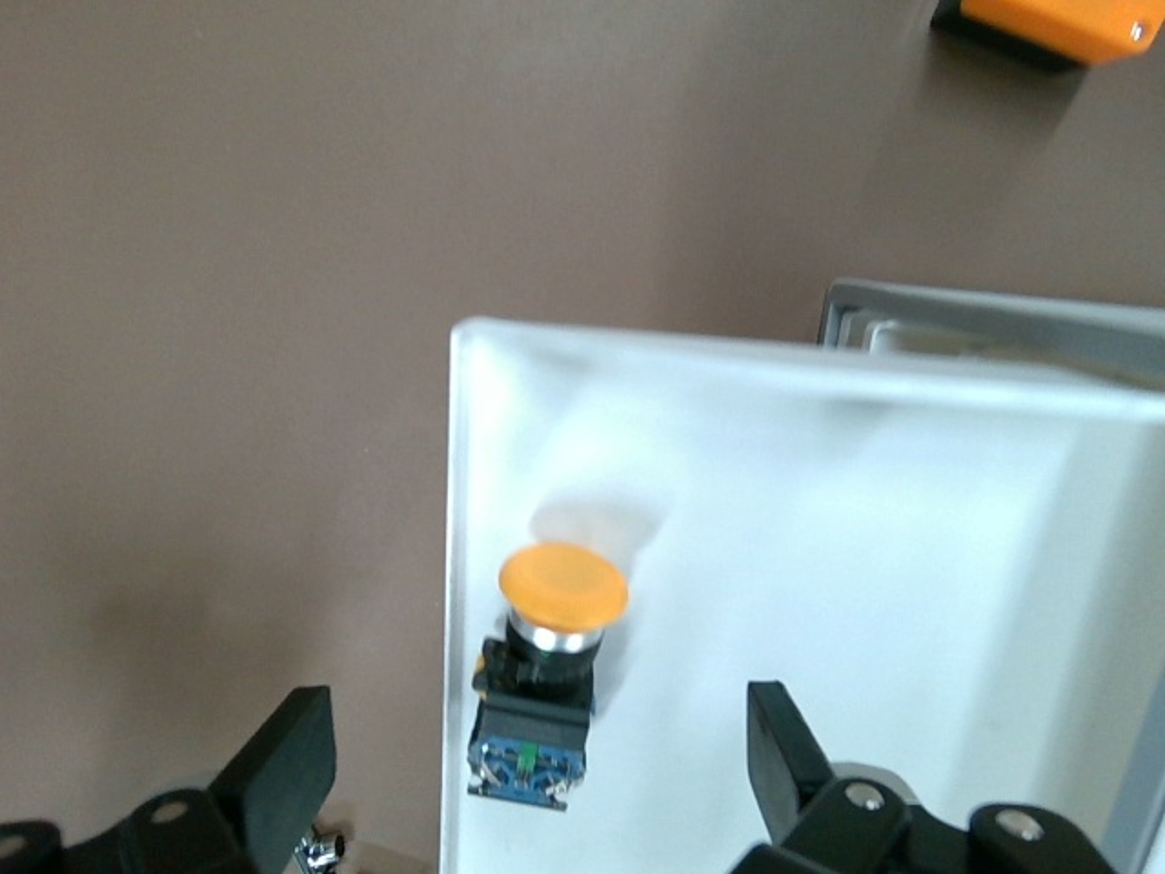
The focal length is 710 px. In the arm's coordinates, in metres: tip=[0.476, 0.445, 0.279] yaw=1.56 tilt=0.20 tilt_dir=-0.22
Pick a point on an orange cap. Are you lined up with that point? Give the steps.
Orange cap: at (559, 587)
Spot straight below the gripper: (554, 599)
Gap right in the picture ≈ 0.002 m
Gap up in the picture ≈ 0.001 m
Picture right, in the arm's axes = (cos(yaw), sin(yaw)) = (cos(1.56), sin(1.56)) = (0.011, 1.000)
Picture up, in the arm's axes = (-sin(yaw), cos(yaw)) = (-1.000, 0.011)
Move = gap right × picture right + gap up × picture up = 0.002 × (0.011, 1.000) + 0.001 × (-1.000, 0.011) = (-0.001, 0.002) m
Goal = tip + move = (0.476, 0.445) + (-0.001, 0.002) = (0.475, 0.447) m
Length of the move = √((-0.001)² + 0.002²) = 0.002 m
Lined up (within 0.02 m)? 0.002 < 0.02, so yes
